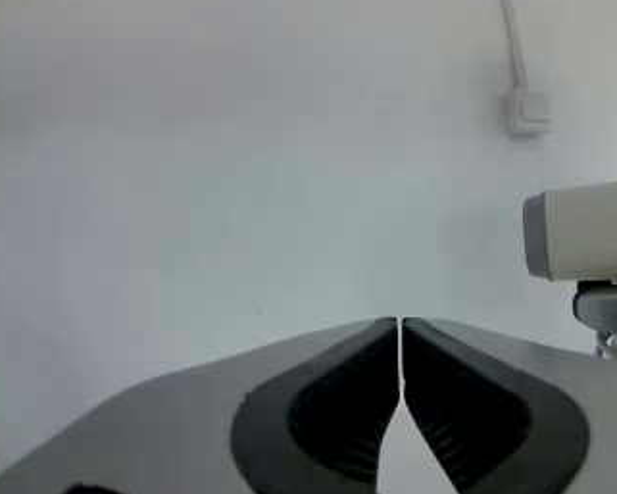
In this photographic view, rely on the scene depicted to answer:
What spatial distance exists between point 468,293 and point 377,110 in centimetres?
35.5

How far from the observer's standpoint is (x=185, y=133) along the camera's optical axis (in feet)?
1.607

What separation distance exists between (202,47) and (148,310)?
0.476 metres

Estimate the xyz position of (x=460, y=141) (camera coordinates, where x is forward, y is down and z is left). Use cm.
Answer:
(42.6, -17.8, -25.6)

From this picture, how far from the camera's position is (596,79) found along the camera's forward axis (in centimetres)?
35.6

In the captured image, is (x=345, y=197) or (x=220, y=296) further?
(x=220, y=296)

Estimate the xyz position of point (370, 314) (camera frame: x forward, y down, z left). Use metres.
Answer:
(0.477, 0.112, -0.096)

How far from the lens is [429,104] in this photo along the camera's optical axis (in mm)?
426

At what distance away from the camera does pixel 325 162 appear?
462 mm

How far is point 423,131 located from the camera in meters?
0.433

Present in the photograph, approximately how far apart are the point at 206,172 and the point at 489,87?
532 millimetres

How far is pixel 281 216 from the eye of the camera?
480mm

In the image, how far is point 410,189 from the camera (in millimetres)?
447

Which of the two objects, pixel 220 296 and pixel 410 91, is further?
pixel 220 296

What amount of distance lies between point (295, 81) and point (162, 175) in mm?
281

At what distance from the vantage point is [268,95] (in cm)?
46.4

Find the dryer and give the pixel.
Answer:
(616,227)
